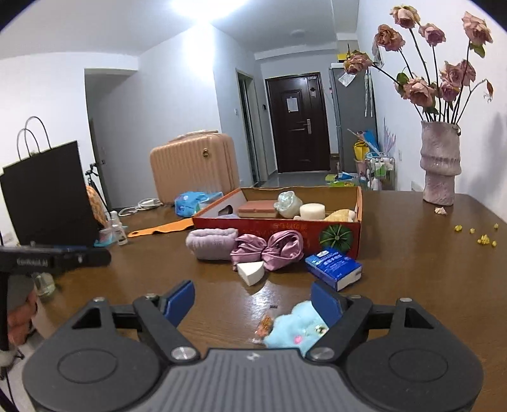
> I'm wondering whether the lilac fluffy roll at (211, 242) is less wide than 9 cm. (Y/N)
Y
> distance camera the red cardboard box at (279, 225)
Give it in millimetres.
The red cardboard box at (279, 225) sits about 396 mm away.
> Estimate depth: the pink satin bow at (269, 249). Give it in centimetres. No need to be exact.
Close to 38 cm.
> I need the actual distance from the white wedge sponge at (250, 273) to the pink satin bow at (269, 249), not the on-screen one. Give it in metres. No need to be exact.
That's roughly 0.05 m.
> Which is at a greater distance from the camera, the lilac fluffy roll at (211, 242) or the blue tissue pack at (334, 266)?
The lilac fluffy roll is farther.
